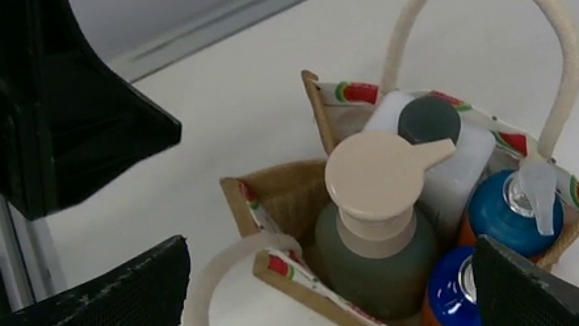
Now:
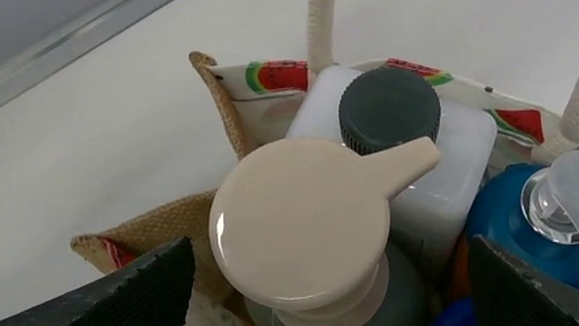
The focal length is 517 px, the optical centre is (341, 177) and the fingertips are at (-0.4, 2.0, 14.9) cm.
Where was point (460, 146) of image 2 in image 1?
[470, 152]
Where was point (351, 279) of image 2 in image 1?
[398, 209]
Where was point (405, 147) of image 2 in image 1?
[435, 143]
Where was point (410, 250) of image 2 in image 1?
[430, 217]
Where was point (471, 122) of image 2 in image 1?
[480, 138]
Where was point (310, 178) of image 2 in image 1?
[382, 153]
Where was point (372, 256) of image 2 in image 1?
[411, 199]
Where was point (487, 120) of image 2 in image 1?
[490, 137]
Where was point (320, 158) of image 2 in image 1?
[389, 142]
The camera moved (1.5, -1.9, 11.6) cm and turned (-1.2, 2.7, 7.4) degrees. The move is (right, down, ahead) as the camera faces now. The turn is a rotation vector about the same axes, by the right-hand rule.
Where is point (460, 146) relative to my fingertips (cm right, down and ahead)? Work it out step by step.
Same point in image 1: (470, 152)
Lens distortion: small
Without the rotation = (470, 152) rotated by (1.2, -2.7, -7.4) degrees = (440, 127)
Disparity in x = 440 - 460 = -20 px
Pixels from centre = 440 - 341 = 99 px
Depth = (focal length * move right - pixels from centre * move ahead) / disparity = (517 * 1.5 - 99 * 11.6) / (-20) = (775.5 - 1148.4) / (-20) = -372.9 / (-20) = 18.6 cm
Right of the camera = (x - centre x) * depth / focal length = (460 - 341) * 18.6 / 517 = 4.3 cm
Down from the camera = (y - centre y) * depth / focal length = (146 - 177) * 18.6 / 517 = -1.1 cm
Offset = (right, down, depth) - fingertips = (4.3, -1.1, 18.6) - (-0.4, 2.0, 14.9) = (4.7, -3.1, 3.7) cm
Is that point where the fingertips would close? no
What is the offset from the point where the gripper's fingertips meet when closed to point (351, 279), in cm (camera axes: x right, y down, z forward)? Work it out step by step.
Same point in image 1: (398, 209)
Lens distortion: small
Without the rotation = (398, 209) rotated by (1.2, -2.7, -7.4) degrees = (376, 192)
Disparity in y = 192 - 279 = -87 px
Pixels from centre = 192 - 177 = 15 px
Depth = (focal length * move down - pixels from centre * move ahead) / disparity = (517 * (-1.9) - 15 * 11.6) / (-87) = (-982.3 - 174) / (-87) = -1156.3 / (-87) = 13.3 cm
Right of the camera = (x - centre x) * depth / focal length = (351 - 341) * 13.3 / 517 = 0.3 cm
Down from the camera = (y - centre y) * depth / focal length = (279 - 177) * 13.3 / 517 = 2.6 cm
Offset = (right, down, depth) - fingertips = (0.3, 2.6, 13.3) - (-0.4, 2.0, 14.9) = (0.7, 0.6, -1.6) cm
Is that point where the fingertips would close? yes
